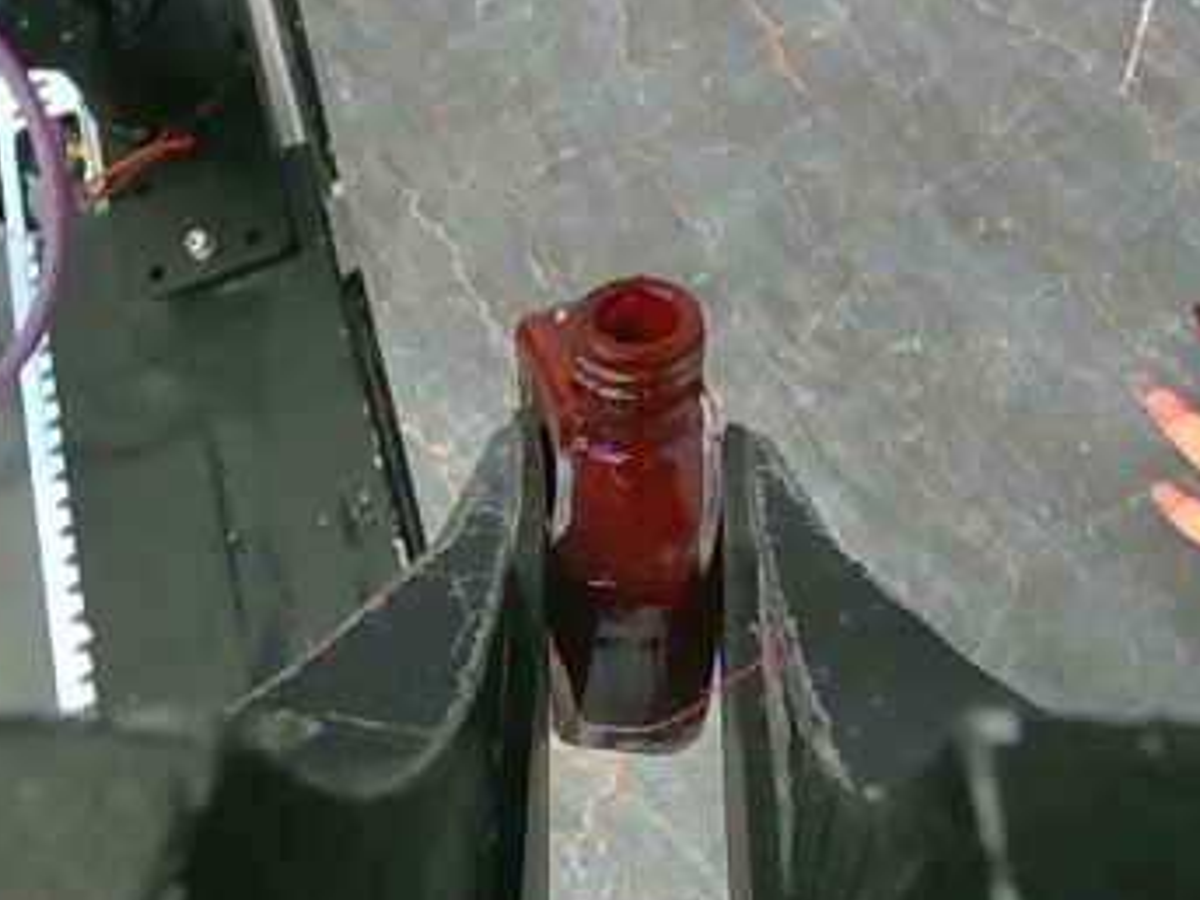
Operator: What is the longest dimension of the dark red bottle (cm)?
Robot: approx. 4.5 cm
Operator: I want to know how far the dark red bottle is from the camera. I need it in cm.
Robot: approx. 11.9 cm
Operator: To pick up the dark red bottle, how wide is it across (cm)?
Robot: approx. 1.5 cm
